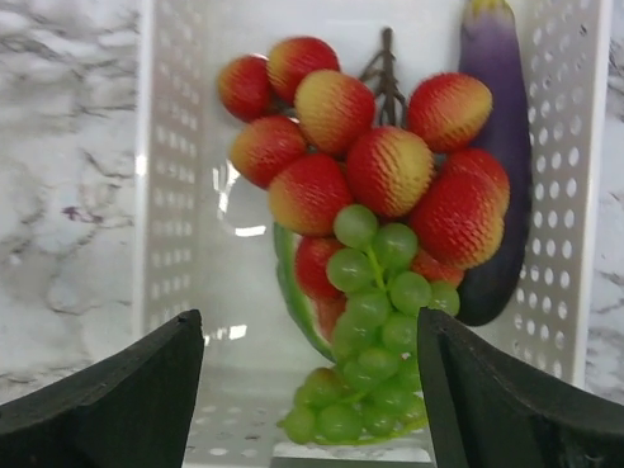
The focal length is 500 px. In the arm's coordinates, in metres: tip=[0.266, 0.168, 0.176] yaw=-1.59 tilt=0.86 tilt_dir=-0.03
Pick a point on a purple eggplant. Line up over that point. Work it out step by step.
Purple eggplant: at (488, 55)
Where the gripper would land: (319, 298)
Error right in the image ≈ 0.095 m
Error up in the image ≈ 0.127 m
Image right, in the arm's axes = (cos(yaw), sin(yaw)) = (cos(-1.59), sin(-1.59)) = (-0.019, -1.000)
Image up, in the arm's axes = (-sin(yaw), cos(yaw)) = (1.000, -0.019)
Move = error right × image right + error up × image up = 0.095 × (-0.019, -1.000) + 0.127 × (1.000, -0.019) = (0.125, -0.097) m
Target = tip + move = (0.266, 0.168) + (0.125, -0.097) = (0.391, 0.071) m
Length of the move = √(0.125² + (-0.097)²) = 0.158 m
Lined up before moving (within 0.02 m)? 0.158 ≥ 0.02, so no
